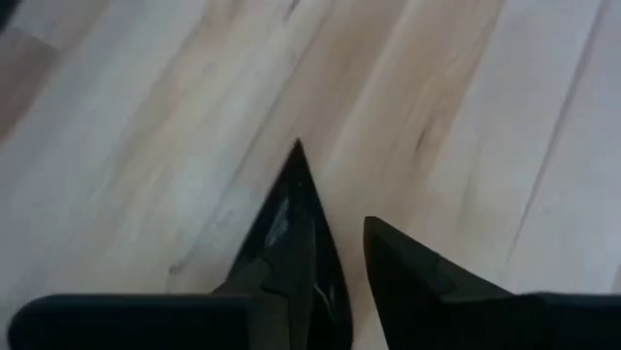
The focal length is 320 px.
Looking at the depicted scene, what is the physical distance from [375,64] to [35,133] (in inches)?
6.26

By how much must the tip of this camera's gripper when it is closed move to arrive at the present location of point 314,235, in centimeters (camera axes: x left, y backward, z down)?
(0.9, -1.5, 0.4)

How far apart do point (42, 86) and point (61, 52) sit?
18 millimetres

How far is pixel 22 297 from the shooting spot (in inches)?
4.96

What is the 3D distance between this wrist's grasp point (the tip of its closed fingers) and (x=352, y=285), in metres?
0.028

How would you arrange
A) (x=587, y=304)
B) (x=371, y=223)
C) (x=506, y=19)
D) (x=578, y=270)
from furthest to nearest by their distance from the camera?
(x=506, y=19) → (x=578, y=270) → (x=371, y=223) → (x=587, y=304)

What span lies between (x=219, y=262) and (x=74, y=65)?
11.7cm

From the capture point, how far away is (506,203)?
0.137 meters

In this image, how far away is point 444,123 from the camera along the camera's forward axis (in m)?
0.144

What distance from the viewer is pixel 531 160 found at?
5.54 inches

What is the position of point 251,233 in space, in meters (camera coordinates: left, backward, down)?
(0.025, -0.129, 0.023)

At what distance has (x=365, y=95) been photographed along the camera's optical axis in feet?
0.480

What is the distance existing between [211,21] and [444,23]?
4.55 inches

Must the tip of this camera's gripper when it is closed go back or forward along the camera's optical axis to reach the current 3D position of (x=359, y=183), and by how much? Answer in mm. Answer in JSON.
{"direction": "forward", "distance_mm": 28}

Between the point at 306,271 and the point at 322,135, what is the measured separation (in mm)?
77

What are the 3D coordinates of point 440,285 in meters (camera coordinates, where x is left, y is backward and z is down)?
(-0.025, -0.062, 0.021)

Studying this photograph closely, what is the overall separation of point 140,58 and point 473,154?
16.2 cm

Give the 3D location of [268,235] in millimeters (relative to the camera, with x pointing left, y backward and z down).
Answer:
(18, -125, 23)

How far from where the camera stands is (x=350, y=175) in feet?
0.454

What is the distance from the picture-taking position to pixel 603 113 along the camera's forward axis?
0.146 meters

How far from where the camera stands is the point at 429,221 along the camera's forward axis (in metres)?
0.135

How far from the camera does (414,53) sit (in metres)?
0.151

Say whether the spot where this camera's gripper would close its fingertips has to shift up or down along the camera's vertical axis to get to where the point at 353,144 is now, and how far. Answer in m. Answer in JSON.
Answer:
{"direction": "up", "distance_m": 0.034}

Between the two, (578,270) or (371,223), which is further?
(578,270)

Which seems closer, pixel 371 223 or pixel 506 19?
pixel 371 223

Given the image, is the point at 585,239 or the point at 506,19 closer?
the point at 585,239

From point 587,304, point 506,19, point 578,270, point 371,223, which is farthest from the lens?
point 506,19
